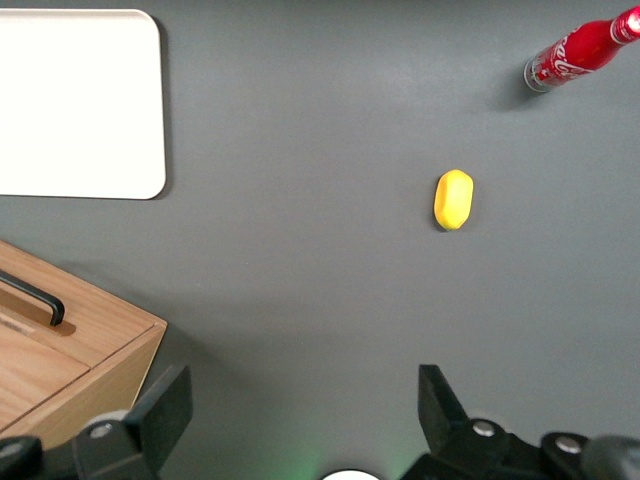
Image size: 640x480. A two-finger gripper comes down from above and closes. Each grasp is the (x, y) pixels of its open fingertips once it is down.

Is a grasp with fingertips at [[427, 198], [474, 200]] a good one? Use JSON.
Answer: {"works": true}

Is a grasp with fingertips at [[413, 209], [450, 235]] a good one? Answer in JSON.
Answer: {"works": false, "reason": "slips"}

